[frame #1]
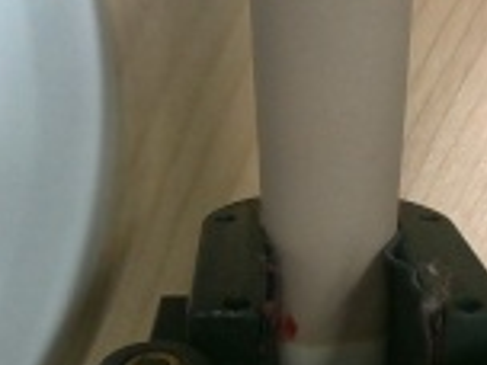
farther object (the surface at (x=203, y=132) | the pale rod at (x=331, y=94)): surface at (x=203, y=132)
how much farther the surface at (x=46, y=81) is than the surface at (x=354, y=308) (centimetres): 4.5
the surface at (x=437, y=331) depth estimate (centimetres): 7.5
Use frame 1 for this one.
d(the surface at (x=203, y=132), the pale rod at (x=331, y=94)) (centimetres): 7.0
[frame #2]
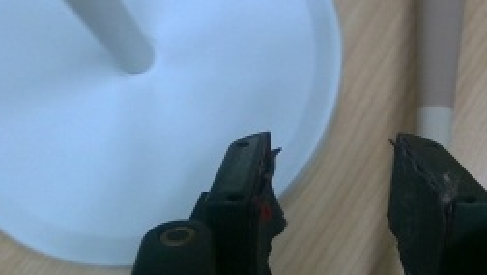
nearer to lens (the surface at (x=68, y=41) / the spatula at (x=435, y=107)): spatula at (x=435, y=107)
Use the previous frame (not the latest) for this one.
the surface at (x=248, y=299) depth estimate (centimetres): 7.8
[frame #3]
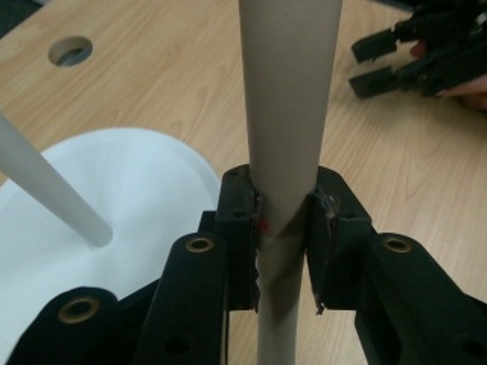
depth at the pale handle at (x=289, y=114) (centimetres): 7.3
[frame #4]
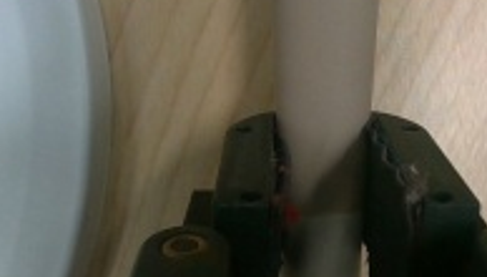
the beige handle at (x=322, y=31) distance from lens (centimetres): 8.1
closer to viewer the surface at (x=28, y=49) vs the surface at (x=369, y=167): surface at (x=369, y=167)
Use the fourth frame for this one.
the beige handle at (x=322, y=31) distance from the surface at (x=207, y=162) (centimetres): 5.1
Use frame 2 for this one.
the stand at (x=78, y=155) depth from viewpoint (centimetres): 21.5
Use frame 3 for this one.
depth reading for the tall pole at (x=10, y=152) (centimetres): 15.4
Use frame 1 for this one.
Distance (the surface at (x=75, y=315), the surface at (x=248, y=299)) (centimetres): 6.2
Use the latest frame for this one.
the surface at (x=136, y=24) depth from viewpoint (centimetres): 12.2
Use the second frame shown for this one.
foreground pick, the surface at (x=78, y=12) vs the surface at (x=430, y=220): surface at (x=430, y=220)
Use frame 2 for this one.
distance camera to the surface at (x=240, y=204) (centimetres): 7.7
